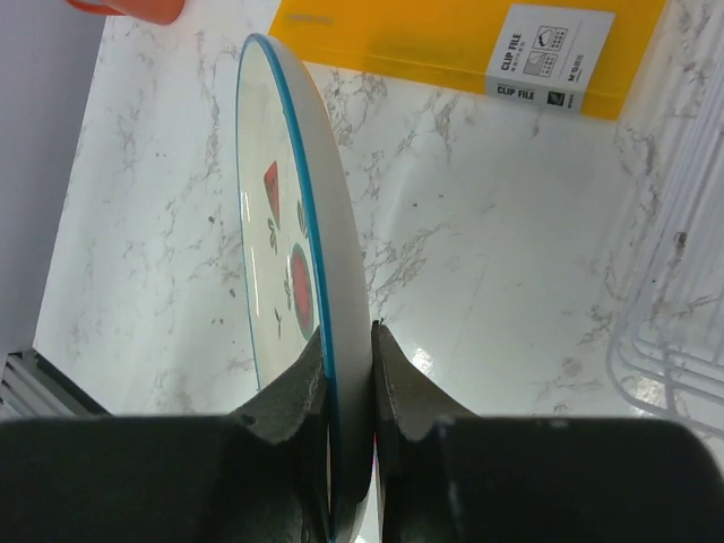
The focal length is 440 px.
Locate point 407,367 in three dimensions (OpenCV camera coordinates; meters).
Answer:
(0.011, 0.022, 0.103)

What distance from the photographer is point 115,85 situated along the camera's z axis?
0.571 metres

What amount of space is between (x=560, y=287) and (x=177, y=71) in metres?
0.479

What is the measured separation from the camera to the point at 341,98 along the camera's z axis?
1.333 ft

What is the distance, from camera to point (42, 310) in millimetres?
640

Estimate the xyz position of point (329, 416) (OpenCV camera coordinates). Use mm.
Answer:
(-7, 33, 101)

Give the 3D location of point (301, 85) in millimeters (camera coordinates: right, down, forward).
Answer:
(-15, -49, 116)

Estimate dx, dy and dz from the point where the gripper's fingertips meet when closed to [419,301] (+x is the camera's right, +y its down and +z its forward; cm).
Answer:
(5.1, 0.3, 21.6)

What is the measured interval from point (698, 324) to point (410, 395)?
278 mm

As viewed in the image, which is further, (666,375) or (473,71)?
(473,71)

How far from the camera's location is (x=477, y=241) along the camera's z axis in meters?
0.343

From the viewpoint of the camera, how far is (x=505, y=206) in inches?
13.15

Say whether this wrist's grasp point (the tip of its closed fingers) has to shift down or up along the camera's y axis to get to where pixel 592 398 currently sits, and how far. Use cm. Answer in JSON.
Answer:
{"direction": "down", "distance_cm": 6.6}

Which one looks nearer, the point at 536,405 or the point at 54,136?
the point at 536,405

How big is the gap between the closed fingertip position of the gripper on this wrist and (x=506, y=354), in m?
0.217

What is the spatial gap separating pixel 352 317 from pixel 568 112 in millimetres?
290

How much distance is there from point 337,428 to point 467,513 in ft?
0.222

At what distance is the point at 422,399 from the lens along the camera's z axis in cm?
8.3

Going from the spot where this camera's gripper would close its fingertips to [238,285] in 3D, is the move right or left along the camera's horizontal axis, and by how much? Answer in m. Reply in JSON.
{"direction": "left", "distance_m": 0.124}

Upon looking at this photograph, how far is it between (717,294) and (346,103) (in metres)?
0.317

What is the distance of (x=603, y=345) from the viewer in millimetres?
300

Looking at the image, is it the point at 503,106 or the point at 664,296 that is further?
the point at 503,106

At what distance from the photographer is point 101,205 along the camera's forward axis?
57.7 centimetres

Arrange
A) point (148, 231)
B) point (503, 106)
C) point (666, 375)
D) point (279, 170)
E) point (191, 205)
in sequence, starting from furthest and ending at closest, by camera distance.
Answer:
point (148, 231) > point (191, 205) > point (503, 106) > point (666, 375) > point (279, 170)

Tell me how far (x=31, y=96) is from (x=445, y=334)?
24.91 inches

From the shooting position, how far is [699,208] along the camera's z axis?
0.908 feet

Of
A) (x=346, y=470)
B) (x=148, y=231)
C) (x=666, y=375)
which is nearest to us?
(x=346, y=470)
